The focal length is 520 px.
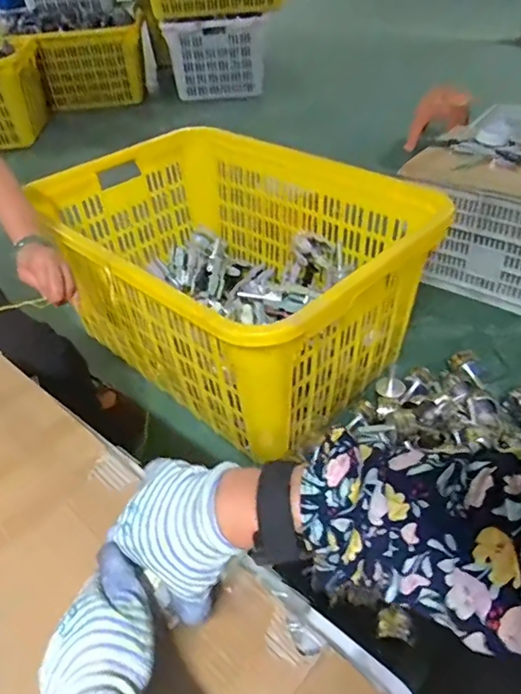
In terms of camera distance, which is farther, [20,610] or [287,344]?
[287,344]

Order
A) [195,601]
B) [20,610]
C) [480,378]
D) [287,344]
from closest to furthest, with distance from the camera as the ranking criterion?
[195,601]
[20,610]
[287,344]
[480,378]

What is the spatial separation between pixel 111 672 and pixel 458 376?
3.382 ft

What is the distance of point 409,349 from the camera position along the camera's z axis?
57.01 inches

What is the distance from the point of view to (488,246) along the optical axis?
152.2cm

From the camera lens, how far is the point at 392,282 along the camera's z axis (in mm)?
1084

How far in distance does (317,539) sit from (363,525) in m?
0.035

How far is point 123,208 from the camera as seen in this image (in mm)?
1444

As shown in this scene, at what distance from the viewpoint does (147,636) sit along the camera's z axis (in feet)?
1.160

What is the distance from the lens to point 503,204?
1449 millimetres

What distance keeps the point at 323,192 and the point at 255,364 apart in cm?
66.5

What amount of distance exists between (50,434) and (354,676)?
41.2cm

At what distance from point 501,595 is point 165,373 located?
35.56 inches

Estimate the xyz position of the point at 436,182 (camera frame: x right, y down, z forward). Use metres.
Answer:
(0.551, -0.513, 1.634)

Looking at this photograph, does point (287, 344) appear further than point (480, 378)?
No

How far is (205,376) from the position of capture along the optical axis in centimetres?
98.7

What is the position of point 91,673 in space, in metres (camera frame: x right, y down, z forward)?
(-0.107, 0.206, 0.330)

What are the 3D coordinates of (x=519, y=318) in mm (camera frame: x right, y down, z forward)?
(774, -85, 1563)

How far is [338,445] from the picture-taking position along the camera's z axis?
0.340 metres

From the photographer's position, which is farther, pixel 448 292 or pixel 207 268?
pixel 448 292

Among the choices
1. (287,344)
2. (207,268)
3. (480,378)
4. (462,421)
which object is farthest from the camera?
(207,268)

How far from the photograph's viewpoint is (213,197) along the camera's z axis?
5.261 ft

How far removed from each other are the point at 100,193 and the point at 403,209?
764 millimetres
